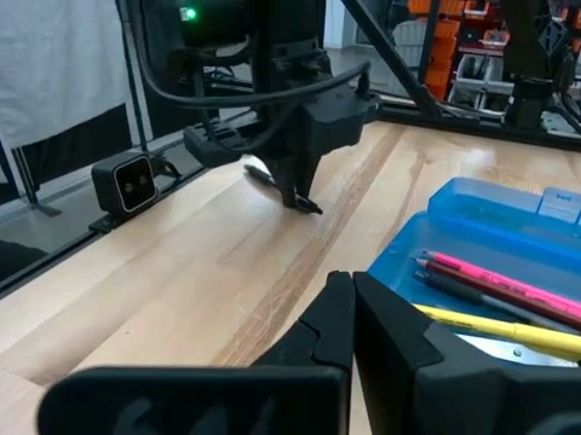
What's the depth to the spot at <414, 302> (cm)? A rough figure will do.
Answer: 27 centimeters.
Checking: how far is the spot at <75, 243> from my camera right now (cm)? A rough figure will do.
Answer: 34 centimeters.
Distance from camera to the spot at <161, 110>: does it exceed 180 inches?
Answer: No.
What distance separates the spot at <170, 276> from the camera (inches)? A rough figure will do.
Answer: 12 inches.
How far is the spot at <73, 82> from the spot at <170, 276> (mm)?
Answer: 2254 millimeters.
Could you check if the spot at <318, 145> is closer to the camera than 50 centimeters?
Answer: Yes.
